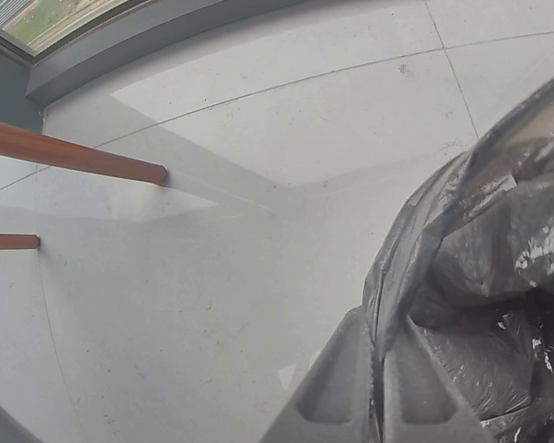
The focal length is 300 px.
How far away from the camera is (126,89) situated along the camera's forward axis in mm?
487

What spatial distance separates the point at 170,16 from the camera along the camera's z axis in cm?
40.3

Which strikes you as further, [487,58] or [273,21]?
[273,21]

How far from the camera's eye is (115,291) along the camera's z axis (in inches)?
18.83

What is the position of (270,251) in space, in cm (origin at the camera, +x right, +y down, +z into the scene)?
(-0.9, 4.0, 39.9)

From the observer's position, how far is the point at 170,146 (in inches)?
17.76

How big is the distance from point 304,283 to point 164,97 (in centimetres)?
35.8

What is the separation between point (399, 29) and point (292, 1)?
17.7 centimetres

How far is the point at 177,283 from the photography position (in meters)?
0.44

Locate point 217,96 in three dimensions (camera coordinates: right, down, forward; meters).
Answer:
(-0.097, -0.182, 0.431)

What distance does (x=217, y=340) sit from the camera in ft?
1.38

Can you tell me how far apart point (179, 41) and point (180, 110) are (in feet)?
0.43

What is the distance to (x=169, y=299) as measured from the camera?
44.5cm

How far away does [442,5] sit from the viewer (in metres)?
0.33

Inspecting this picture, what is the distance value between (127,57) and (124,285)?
37.5 centimetres

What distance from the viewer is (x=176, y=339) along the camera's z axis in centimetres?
44.2

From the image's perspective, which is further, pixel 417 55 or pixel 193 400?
pixel 193 400

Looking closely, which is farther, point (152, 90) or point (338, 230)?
point (152, 90)

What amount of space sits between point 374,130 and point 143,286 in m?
0.41

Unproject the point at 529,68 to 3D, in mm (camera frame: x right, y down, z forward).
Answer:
(359, -215, 286)

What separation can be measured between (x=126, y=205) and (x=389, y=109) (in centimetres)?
42.5
